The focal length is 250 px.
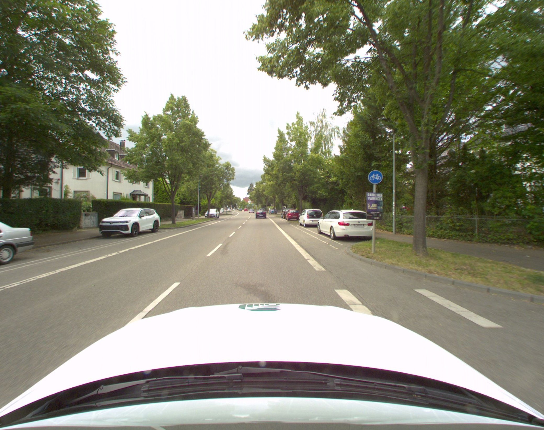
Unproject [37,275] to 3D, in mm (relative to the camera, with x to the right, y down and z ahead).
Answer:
(-5638, 1439, 5760)

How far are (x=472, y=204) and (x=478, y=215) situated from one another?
0.56 metres

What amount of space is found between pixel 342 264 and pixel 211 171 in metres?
31.7

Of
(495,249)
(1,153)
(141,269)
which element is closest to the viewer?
(141,269)

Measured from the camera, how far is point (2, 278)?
5409 millimetres

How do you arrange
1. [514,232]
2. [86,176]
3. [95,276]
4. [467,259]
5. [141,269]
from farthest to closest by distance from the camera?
[86,176] → [514,232] → [467,259] → [141,269] → [95,276]

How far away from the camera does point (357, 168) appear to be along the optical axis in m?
17.3

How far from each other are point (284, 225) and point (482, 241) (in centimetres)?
1409

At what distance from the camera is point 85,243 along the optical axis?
11.4 m

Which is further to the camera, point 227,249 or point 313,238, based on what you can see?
point 313,238

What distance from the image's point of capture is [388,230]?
50.4 feet

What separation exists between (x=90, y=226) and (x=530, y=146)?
2412 centimetres

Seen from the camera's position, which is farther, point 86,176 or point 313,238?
point 86,176

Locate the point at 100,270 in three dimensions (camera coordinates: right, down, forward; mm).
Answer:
(-4411, 1405, 6242)

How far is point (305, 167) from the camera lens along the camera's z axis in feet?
79.5

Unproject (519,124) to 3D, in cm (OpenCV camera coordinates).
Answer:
(857, -314, 934)

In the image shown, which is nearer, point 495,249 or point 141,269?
point 141,269

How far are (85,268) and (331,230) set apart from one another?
10104mm

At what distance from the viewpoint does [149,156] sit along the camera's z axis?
63.3ft

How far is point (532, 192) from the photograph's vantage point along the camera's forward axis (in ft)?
31.9

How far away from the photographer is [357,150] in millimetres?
16428

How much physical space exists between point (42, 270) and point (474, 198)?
55.9 ft

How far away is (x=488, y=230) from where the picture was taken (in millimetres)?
10286
